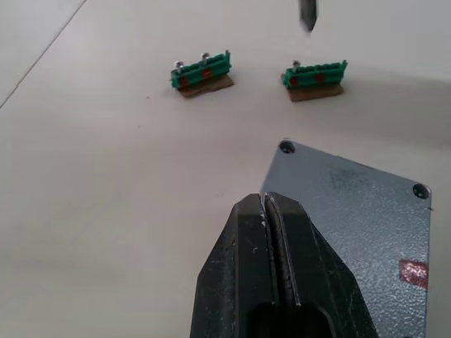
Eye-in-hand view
Query: From the camera, how far is the small red sticker @ (414,271)? (Unit: cm)
Result: 11.7
Query: width of the small red sticker @ (414,271)? (Unit: cm)
Result: 1.1
